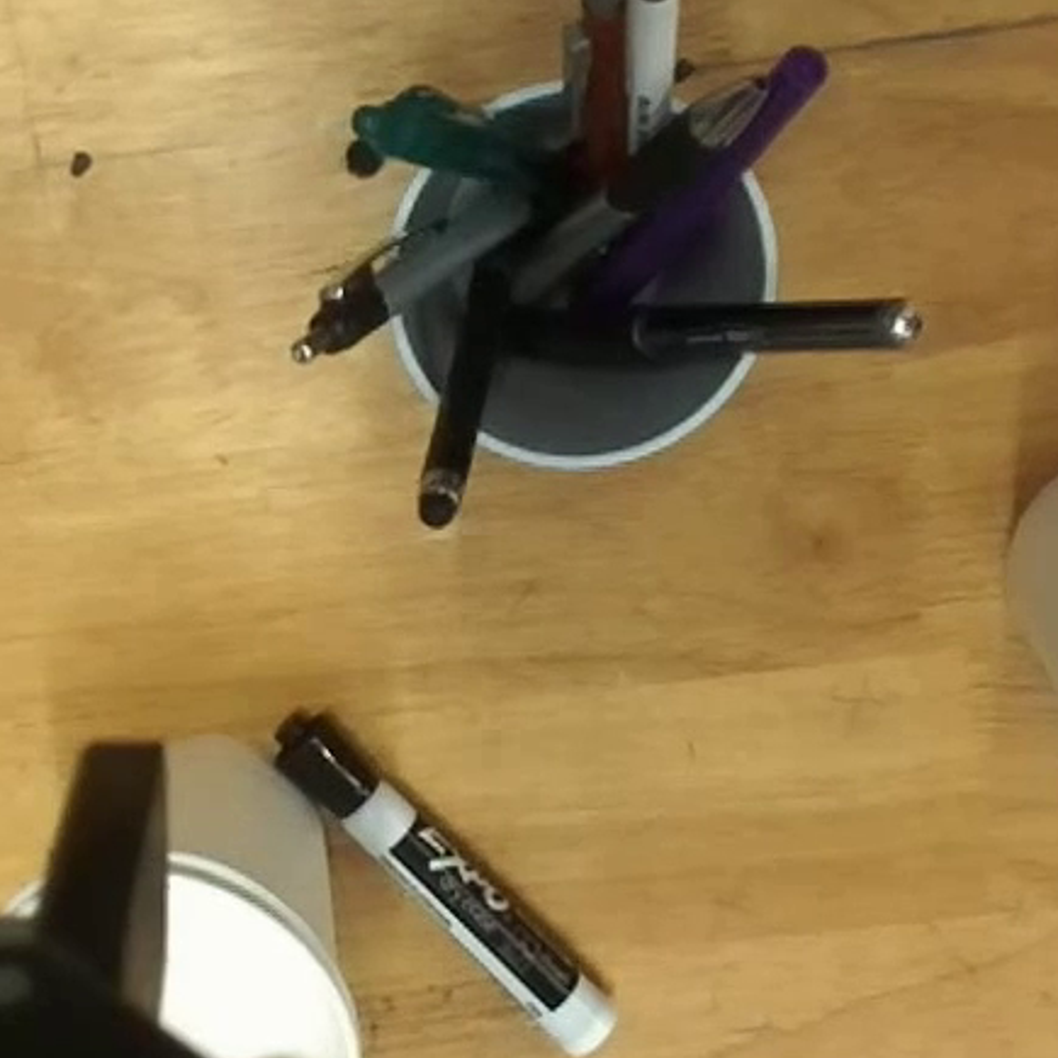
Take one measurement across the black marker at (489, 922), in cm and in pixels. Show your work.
True span ≈ 12.3 cm
Endpoints: (286, 720), (605, 1037)
Apparent span = √((605 - 286)² + (1037 - 720)²) = 450 px
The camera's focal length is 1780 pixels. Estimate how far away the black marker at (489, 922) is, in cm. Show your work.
Distance = focal length · true span / apparent span = 1780 · 12.3 / 450 = 48.7 cm
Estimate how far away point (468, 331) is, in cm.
37.3
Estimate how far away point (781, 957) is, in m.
0.488
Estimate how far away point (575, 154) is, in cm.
36.1
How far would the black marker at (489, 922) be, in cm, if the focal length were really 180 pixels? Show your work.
Distance = focal length · true span / apparent span = 180 · 12.3 / 450 = 4.9 cm
